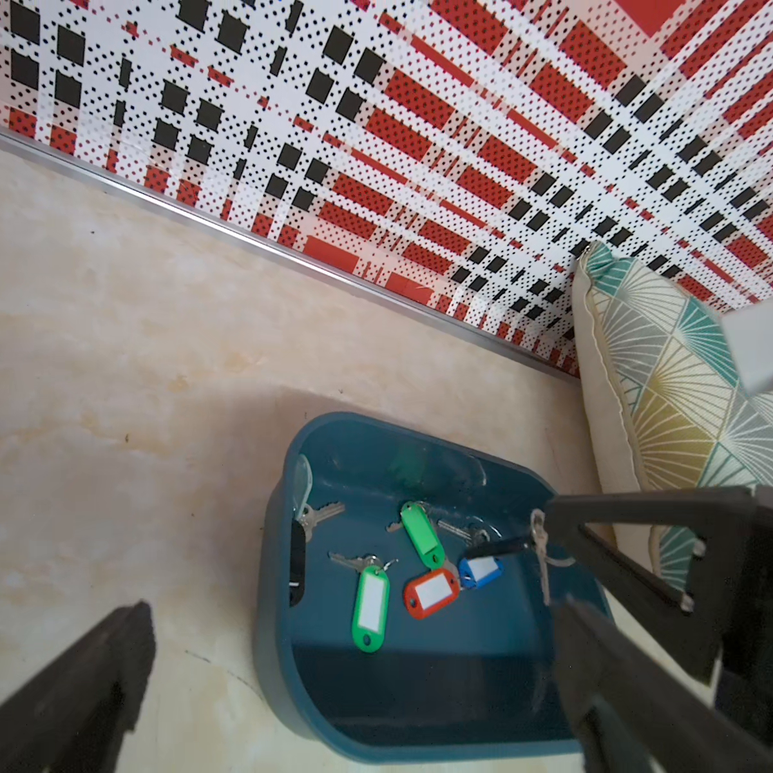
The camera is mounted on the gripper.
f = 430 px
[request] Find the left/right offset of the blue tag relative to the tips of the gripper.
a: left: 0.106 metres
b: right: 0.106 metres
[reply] b
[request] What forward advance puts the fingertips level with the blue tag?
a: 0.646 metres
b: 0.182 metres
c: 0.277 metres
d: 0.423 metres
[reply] b
